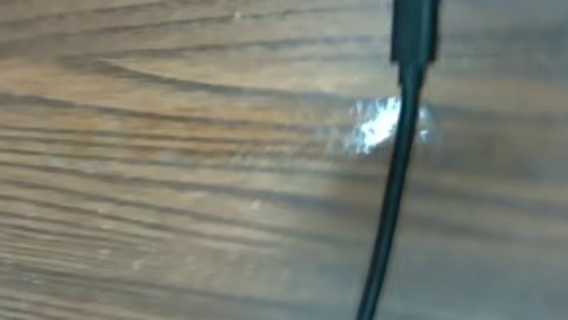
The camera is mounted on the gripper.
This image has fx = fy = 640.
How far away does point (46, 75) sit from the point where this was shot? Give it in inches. Approx. 8.3 in
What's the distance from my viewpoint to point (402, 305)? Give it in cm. Approx. 18.6 cm
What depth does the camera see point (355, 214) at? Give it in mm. Approx. 186 mm
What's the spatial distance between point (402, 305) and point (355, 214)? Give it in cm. Approx. 3.0 cm
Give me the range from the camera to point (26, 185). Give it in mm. Approx. 220 mm
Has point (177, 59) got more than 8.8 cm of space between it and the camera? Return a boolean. True
